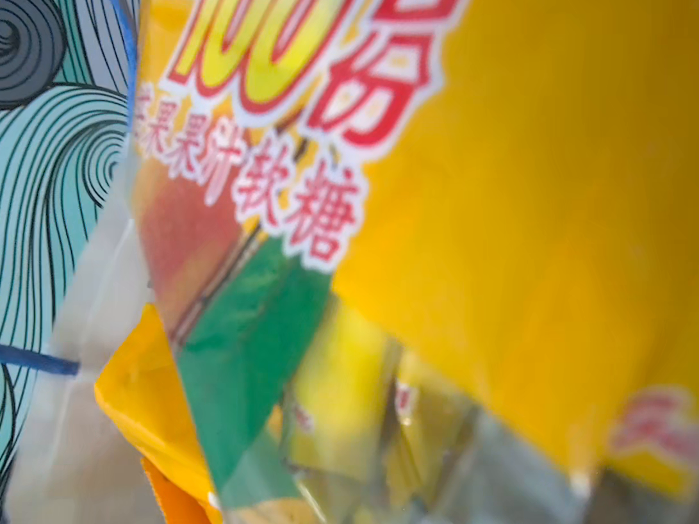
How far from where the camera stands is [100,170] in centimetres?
49.4

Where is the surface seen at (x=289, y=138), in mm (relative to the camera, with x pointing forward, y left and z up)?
(51, 7, 13)

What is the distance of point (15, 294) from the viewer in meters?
0.45

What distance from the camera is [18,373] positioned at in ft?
1.55

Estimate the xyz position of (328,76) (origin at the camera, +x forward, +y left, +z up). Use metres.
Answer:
(0.051, 0.002, 0.020)

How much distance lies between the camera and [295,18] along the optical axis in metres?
0.06

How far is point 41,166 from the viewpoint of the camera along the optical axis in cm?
44.8

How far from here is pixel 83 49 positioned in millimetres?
455

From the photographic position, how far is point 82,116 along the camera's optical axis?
1.532ft

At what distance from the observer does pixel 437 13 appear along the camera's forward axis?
0.160ft

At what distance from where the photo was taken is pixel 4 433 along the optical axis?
18.71 inches
